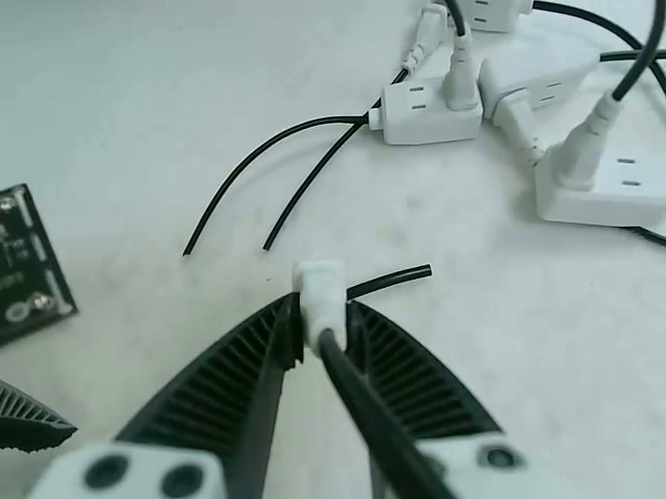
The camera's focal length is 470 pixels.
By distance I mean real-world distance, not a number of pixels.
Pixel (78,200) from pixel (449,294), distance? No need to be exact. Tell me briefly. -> About 8 inches, straight-line.
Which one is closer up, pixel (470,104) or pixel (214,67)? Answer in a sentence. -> The closer one is pixel (470,104).
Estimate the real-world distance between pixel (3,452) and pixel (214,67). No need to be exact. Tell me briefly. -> Best guess: 9 inches.
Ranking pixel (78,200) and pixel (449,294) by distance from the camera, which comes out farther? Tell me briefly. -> pixel (78,200)
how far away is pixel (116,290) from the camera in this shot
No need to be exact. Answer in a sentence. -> I'd estimate 10 inches.
